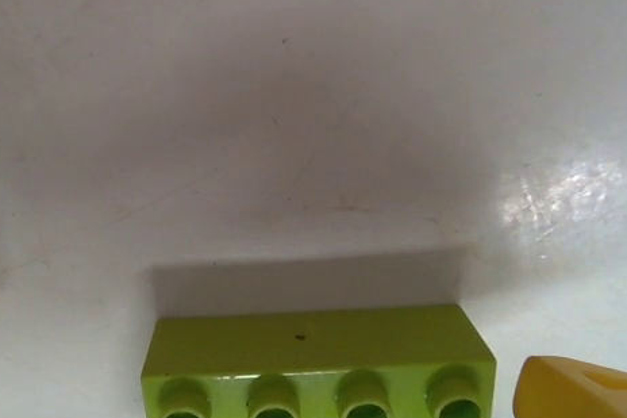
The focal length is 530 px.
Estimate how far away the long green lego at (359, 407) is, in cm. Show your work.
Actual span ~ 6.2 cm
Opposite edges: (147, 414), (490, 403)
Span in the image = sqrt((490 - 147)**2 + (414 - 403)**2) = 343 px
Depth = focal length * actual span / span in the image = 530 * 6.2 / 343 = 9.6 cm
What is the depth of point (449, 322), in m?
0.104
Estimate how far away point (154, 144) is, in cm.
9.9
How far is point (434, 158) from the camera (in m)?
0.099
